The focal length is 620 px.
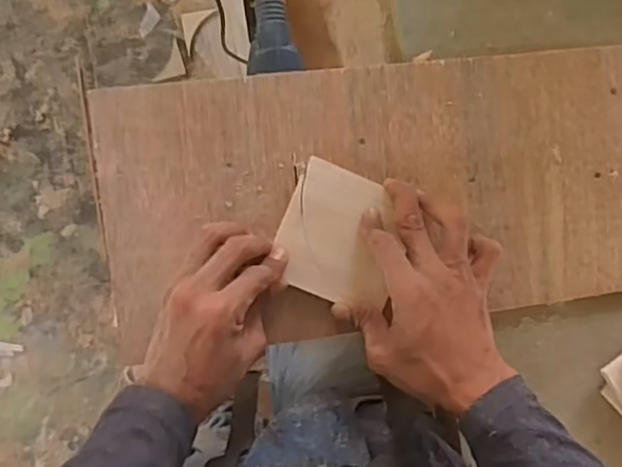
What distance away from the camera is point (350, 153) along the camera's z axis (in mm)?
499

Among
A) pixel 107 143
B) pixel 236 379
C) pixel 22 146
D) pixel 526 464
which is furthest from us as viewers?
pixel 22 146

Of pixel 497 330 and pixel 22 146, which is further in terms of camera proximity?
pixel 22 146

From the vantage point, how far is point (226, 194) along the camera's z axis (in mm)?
491

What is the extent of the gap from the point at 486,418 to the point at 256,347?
166 millimetres

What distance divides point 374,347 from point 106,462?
188 millimetres

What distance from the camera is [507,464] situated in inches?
15.25

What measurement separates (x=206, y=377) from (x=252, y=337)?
43 mm

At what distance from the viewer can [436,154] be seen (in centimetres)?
50.1

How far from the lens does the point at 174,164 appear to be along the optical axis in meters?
0.487

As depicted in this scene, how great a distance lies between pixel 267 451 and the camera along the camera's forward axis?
1.514 feet

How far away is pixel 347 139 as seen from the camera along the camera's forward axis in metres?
0.500

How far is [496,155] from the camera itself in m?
0.508

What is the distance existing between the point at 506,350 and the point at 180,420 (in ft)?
0.899

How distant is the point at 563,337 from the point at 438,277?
16.6 centimetres

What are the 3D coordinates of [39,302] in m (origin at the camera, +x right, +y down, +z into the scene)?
(-0.510, 0.132, 1.222)

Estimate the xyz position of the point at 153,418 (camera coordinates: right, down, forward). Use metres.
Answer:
(-0.099, 0.119, 0.405)

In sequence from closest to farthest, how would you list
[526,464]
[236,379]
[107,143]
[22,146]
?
[526,464]
[236,379]
[107,143]
[22,146]

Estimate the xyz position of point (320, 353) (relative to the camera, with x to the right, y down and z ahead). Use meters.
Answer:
(0.012, 0.128, 0.657)

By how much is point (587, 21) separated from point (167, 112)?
36.5cm

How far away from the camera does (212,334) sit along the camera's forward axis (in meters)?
0.407

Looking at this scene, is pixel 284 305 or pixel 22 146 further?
pixel 22 146
